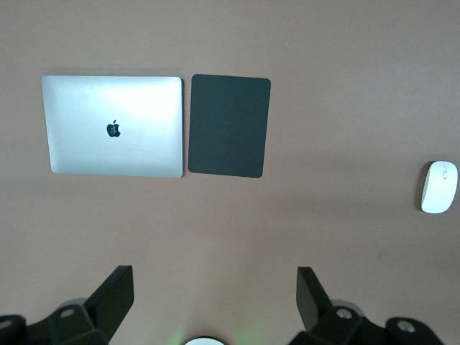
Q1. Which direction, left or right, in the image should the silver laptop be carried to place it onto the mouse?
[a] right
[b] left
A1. [a] right

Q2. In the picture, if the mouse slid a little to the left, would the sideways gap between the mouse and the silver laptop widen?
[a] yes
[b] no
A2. [b] no

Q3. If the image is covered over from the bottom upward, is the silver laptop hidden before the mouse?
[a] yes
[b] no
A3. [b] no

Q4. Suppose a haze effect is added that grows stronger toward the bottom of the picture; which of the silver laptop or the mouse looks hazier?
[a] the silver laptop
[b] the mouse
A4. [b] the mouse

